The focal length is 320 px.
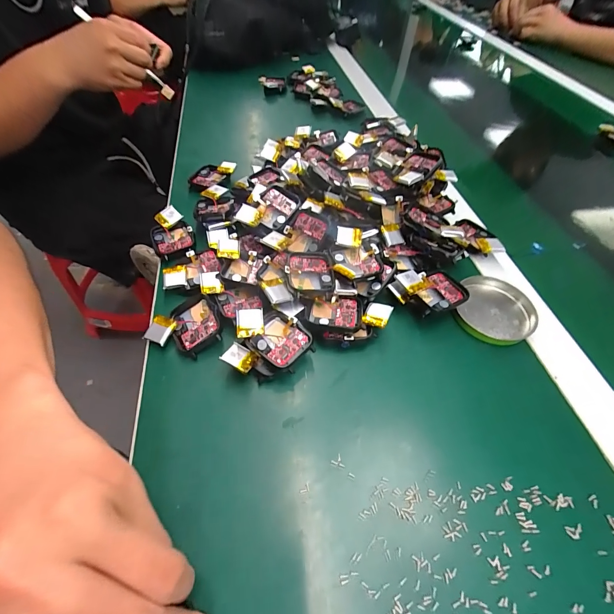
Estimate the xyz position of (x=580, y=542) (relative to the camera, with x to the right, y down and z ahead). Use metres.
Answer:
(0.152, 0.131, 0.179)

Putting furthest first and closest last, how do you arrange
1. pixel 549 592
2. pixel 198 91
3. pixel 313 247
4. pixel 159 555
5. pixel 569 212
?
pixel 569 212 → pixel 198 91 → pixel 313 247 → pixel 549 592 → pixel 159 555

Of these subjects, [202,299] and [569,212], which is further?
[569,212]

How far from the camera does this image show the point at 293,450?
20.2 centimetres

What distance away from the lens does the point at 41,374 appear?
0.174 metres

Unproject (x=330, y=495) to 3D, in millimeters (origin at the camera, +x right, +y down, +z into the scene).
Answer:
(14, 111, 189)

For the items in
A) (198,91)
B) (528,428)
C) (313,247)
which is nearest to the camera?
(528,428)

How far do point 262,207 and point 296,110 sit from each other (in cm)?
32.0

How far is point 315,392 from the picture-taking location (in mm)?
227

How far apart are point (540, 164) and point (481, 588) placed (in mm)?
1392

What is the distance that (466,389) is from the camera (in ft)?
0.771

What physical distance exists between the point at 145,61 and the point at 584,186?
141.3 centimetres

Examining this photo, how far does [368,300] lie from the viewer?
25.7 cm

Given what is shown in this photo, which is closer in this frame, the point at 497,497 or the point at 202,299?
the point at 497,497

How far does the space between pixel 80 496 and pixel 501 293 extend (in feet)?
1.038

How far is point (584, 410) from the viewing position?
0.228m

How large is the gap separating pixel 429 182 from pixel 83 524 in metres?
0.359

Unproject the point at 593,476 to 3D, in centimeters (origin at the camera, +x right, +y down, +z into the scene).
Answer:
(17.8, 10.5, 20.0)

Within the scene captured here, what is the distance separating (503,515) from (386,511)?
6.8 centimetres

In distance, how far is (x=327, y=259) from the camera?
0.265m

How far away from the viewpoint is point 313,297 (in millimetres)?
249

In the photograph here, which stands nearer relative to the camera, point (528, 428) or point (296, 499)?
point (296, 499)

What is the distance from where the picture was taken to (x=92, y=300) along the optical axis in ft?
3.850
